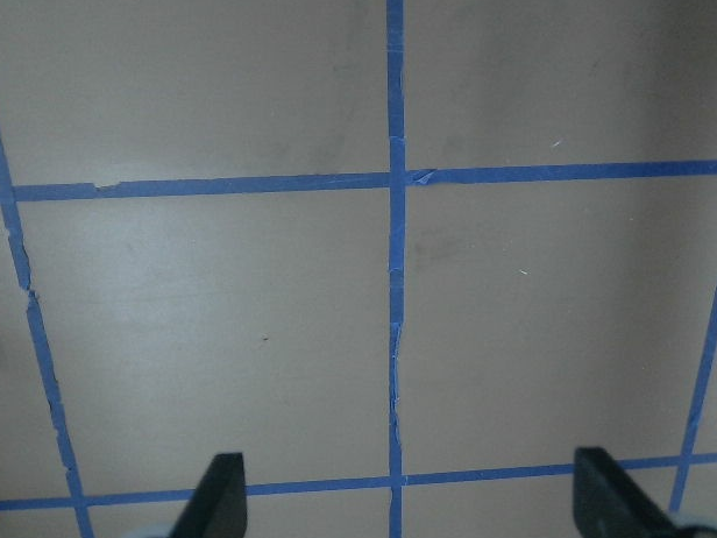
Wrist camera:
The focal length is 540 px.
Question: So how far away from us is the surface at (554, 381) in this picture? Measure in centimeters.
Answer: about 40.2 cm

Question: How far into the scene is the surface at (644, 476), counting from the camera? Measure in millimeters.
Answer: about 438 mm

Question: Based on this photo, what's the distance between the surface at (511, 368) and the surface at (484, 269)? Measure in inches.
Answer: about 3.2 in

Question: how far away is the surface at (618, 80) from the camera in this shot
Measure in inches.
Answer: about 13.0 in

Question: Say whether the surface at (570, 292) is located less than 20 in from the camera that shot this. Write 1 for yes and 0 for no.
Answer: 1

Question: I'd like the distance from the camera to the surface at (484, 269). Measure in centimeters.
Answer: about 36.8 cm

